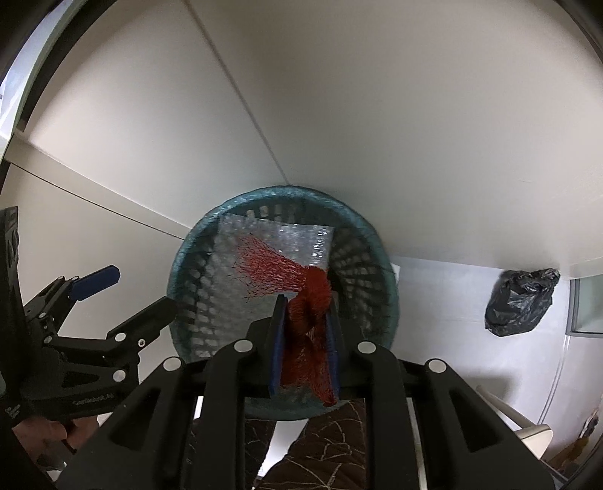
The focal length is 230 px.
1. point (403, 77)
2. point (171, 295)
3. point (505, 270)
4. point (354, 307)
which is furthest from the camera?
point (505, 270)

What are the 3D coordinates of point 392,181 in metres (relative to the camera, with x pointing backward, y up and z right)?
(-0.227, 0.067, 0.090)

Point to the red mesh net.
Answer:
(271, 271)

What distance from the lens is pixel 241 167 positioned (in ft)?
0.834

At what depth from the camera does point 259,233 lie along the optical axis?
333 mm

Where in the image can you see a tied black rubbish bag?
[518, 305]

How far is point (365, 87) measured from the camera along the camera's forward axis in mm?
114

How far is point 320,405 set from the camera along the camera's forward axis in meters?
0.214

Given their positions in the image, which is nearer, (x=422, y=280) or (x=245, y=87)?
(x=245, y=87)

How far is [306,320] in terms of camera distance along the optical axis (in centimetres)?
11.1

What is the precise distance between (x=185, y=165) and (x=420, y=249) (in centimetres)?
50.5

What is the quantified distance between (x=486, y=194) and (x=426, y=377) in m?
0.228

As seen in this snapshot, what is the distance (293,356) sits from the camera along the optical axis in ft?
0.353

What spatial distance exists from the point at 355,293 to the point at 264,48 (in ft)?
1.100

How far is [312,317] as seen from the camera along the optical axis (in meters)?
0.111

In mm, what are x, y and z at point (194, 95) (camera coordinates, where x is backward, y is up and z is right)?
(-134, 114, -85)

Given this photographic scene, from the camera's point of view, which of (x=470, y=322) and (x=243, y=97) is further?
(x=470, y=322)

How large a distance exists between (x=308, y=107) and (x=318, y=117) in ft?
0.040

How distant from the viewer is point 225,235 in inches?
12.32

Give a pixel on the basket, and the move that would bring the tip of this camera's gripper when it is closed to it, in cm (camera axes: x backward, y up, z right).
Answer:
[181,256], offset (-14.0, 2.2, -16.4)

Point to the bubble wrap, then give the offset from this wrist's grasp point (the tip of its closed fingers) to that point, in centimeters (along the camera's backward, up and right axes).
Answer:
[234,301], offset (-21.2, -5.0, -11.4)
